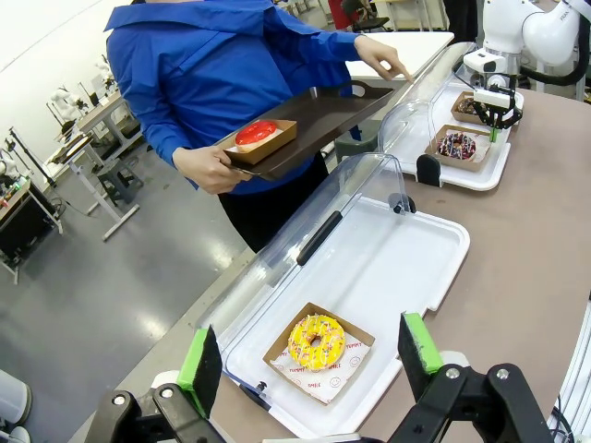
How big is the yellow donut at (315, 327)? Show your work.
Actual size: about 9.1 cm
Edge pixels: (304, 367), (329, 317)
Size in the image = sqrt((329 - 304)^2 + (367 - 317)^2) = 56 px
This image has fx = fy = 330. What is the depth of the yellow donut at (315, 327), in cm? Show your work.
Depth = focal length * actual size / size in the image = 330 * 9.1 / 56 = 53.6 cm
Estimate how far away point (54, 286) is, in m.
2.676
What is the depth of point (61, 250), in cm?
311.6
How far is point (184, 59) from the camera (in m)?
0.640
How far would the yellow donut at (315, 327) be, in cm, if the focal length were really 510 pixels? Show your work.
Depth = focal length * actual size / size in the image = 510 * 9.1 / 56 = 82.9 cm
